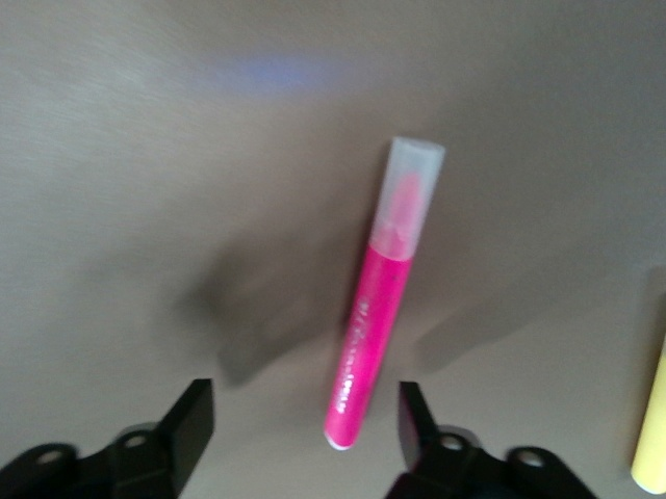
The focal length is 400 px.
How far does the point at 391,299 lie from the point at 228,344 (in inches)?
2.62

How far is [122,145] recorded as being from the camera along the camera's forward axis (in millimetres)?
119

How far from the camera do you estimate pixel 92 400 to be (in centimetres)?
16.6

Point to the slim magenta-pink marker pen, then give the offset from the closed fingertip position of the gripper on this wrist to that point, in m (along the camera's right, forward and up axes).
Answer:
(380, 301), offset (0.026, -0.022, 0.042)

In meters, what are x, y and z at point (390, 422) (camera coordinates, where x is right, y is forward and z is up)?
(0.026, 0.186, -0.080)

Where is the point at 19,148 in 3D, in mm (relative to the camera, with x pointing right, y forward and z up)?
(-93, 117, 30)

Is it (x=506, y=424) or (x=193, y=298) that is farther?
(x=506, y=424)

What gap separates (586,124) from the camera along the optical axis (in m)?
0.127

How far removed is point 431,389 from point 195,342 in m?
0.103

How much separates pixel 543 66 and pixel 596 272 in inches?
3.29

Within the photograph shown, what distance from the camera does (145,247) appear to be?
5.34 inches

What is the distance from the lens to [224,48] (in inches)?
4.32

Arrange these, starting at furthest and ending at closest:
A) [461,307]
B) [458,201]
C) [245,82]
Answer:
[461,307] → [458,201] → [245,82]

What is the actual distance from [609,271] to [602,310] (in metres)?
0.019

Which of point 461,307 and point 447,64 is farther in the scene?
point 461,307

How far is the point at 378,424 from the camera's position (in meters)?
0.186

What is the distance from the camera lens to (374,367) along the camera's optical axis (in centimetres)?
15.7

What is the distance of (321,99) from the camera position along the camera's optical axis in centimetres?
11.8
